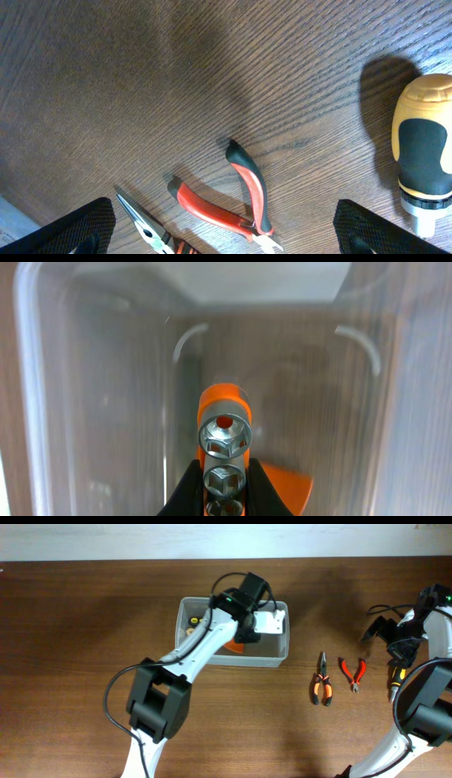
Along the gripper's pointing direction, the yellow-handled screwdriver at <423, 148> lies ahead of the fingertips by 25 mm.
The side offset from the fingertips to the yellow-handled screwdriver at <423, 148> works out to 97 mm to the right.
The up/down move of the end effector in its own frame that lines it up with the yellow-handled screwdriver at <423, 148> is 15 mm up.
